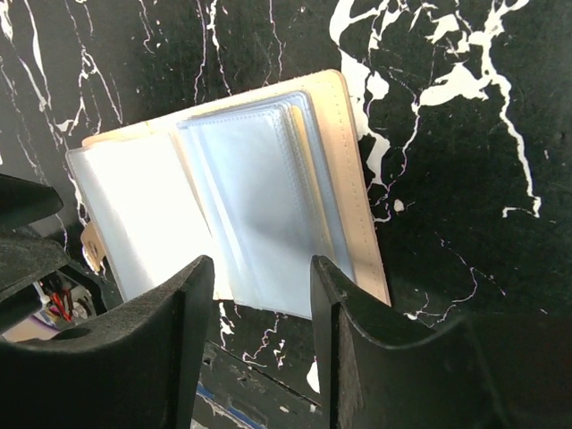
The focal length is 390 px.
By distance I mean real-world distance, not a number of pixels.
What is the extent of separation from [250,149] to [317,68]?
40mm

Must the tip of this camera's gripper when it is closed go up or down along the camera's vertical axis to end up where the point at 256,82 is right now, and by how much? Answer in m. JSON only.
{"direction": "up", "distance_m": 0.071}

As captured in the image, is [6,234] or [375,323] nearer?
[375,323]

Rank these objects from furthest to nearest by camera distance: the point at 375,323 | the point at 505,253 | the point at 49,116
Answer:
the point at 49,116 > the point at 505,253 > the point at 375,323

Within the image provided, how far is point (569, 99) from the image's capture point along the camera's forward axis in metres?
0.10

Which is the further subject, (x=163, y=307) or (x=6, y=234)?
(x=6, y=234)

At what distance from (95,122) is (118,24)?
0.06m

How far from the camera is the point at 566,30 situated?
98mm

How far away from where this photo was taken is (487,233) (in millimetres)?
131

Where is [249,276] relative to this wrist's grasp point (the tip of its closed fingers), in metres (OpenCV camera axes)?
(-0.007, 0.011, 0.038)

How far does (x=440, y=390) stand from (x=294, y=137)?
11.3 centimetres

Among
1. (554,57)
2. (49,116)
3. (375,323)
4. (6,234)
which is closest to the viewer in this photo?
(375,323)

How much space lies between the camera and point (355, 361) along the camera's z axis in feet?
0.22

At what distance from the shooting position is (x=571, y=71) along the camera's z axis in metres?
0.10

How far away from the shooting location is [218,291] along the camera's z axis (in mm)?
220

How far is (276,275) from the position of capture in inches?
6.97

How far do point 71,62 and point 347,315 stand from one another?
8.11 inches

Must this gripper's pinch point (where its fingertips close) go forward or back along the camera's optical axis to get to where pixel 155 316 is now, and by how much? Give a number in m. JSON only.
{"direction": "back", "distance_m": 0.065}

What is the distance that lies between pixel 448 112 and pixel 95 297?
1.073ft

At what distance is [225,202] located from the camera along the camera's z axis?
0.17 metres

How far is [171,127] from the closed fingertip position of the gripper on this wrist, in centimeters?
8.0

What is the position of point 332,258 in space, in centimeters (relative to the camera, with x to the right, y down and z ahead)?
(1.9, 1.8, 16.0)

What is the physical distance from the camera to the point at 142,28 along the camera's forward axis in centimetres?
16.9

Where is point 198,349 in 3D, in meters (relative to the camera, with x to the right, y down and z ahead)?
(-0.027, 0.041, 0.118)

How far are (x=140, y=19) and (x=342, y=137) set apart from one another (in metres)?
0.11

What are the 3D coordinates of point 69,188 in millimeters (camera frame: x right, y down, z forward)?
(-154, -19, 271)

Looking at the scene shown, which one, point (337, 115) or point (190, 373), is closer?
point (190, 373)
